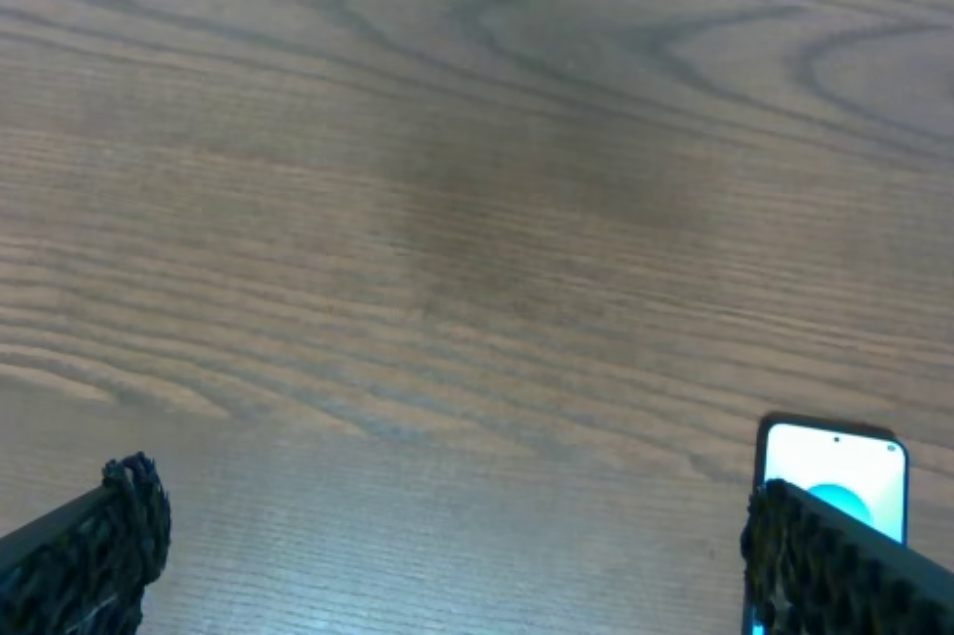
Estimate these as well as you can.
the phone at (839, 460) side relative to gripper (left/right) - right
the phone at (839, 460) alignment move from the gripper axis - right 0.20 metres; down 0.15 metres
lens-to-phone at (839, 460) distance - 0.32 metres
